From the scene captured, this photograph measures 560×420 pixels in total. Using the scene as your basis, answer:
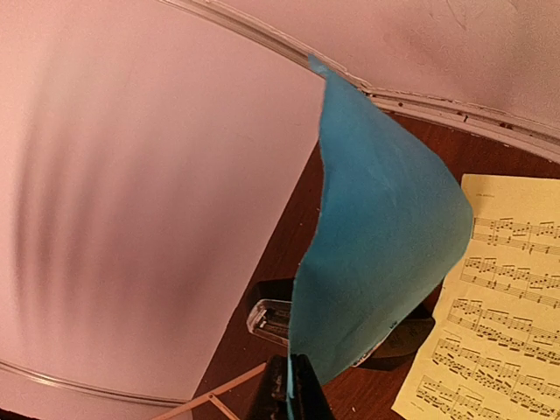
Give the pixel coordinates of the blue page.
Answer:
(385,254)

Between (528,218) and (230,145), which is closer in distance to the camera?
(528,218)

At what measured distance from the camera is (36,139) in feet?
1.54

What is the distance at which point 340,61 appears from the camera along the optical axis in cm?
52.2

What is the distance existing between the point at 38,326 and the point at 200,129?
77.0 cm

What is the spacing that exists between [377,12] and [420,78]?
16.1cm

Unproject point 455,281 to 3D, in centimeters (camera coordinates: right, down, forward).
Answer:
(19.0, 8.2, 28.6)

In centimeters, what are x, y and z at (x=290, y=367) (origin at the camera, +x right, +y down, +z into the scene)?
(0.2, 4.8, 8.0)

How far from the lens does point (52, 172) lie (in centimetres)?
51.0

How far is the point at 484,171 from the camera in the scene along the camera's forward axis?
28.9 centimetres

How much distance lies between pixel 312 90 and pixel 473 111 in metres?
0.36

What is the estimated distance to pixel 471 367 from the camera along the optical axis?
0.23m

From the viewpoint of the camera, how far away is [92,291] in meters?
0.65

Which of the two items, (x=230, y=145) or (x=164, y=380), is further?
(x=164, y=380)

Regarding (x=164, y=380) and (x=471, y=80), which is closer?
(x=471, y=80)

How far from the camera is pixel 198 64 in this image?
0.53 metres

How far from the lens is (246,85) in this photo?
1.880ft

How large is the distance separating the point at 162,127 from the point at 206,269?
0.36m
